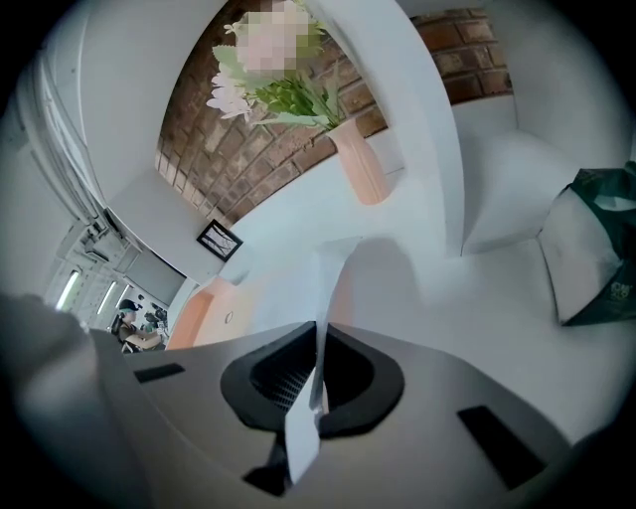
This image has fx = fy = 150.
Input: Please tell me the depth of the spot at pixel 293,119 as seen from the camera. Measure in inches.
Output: about 5.3 inches
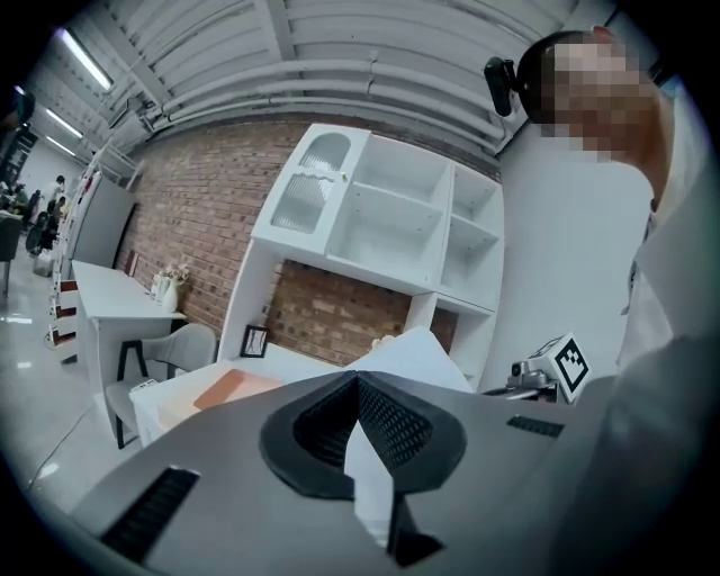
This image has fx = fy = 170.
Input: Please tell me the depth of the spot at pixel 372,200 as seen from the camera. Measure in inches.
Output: about 26.8 inches
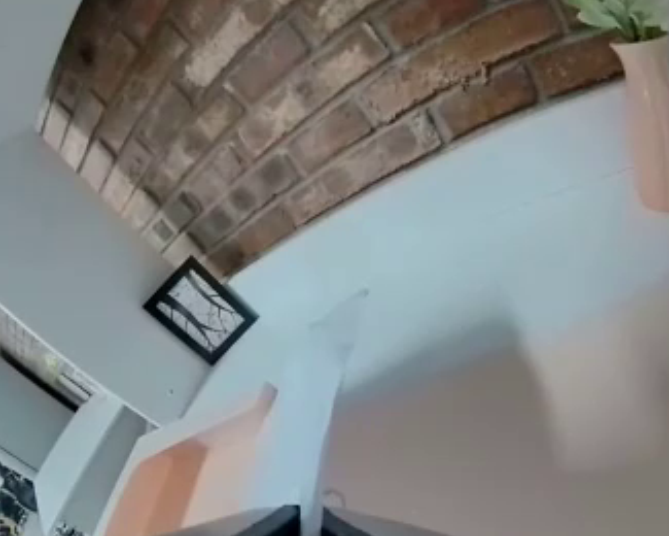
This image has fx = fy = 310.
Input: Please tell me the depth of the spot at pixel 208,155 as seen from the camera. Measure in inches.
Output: about 18.1 inches
